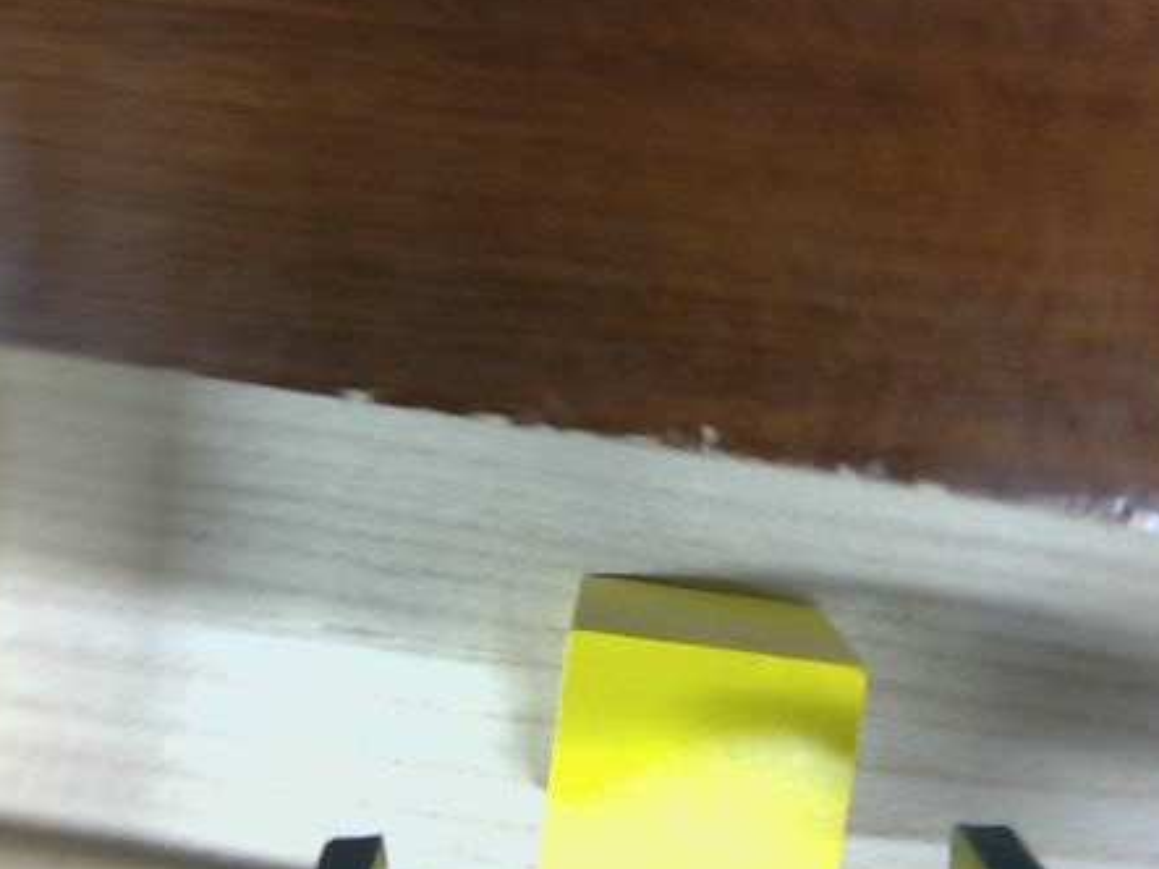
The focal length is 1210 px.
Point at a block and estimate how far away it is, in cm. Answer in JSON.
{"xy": [710, 710], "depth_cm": 19.6}
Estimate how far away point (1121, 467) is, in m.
0.155
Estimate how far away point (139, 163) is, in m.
0.158
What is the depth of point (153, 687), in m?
0.252
